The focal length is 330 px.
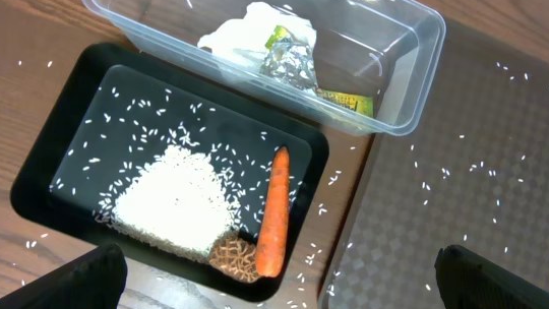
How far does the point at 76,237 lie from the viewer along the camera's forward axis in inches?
13.18

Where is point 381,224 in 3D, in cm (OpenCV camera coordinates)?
(12.5, 8.1, 38.4)

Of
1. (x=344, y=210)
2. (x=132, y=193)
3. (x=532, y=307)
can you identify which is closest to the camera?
(x=532, y=307)

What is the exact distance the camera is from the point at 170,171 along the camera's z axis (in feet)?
1.194

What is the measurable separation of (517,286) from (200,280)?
0.323 m

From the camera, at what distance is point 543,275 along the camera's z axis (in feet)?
1.304

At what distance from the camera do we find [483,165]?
1.320 ft

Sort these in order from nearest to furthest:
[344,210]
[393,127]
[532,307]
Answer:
[532,307], [393,127], [344,210]

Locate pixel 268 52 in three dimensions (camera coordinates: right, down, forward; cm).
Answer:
(-0.6, -11.1, 35.5)

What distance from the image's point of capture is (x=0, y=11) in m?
0.368

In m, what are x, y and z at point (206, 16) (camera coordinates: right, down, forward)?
(-0.080, -0.163, 0.388)

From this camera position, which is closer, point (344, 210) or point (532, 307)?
point (532, 307)

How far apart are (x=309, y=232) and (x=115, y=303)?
30.0cm

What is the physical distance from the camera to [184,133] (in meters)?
0.369

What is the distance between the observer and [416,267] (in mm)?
383

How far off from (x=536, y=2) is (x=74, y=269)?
591 millimetres

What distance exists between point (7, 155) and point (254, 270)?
0.946ft

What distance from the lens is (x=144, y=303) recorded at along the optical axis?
35.4 centimetres

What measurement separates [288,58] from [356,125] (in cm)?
10.4

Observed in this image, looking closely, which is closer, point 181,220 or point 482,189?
point 181,220

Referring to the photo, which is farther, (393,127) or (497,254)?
(497,254)

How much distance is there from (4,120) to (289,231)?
328mm

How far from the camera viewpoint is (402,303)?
37.8 centimetres
